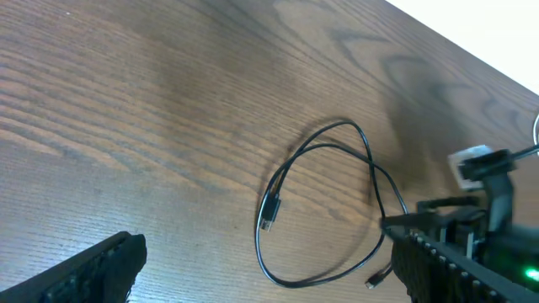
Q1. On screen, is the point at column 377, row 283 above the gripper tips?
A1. no

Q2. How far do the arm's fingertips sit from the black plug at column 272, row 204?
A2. 0.238 metres

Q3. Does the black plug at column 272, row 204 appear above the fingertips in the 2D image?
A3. yes

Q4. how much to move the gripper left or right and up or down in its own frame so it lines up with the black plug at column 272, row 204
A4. right: 0.001 metres; down: 0.131 metres

